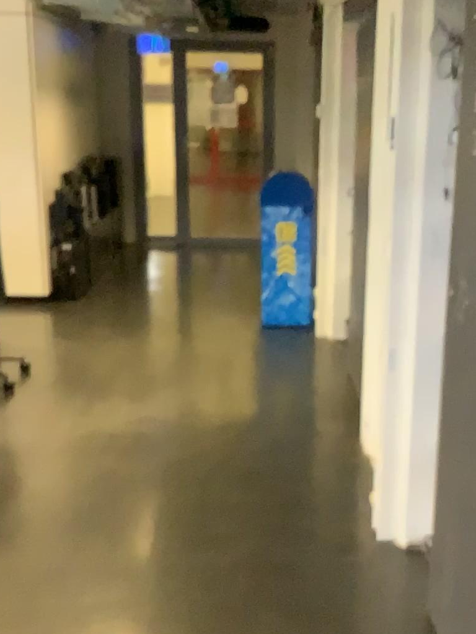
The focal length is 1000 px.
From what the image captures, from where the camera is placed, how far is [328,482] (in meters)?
4.20

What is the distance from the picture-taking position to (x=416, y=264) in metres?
3.25

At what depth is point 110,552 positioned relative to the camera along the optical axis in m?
3.55

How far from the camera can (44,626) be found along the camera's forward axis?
305cm

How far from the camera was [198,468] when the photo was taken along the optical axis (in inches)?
170

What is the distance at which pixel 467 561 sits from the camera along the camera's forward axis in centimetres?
255

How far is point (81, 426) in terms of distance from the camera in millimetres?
4746

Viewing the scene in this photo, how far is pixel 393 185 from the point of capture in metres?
3.37
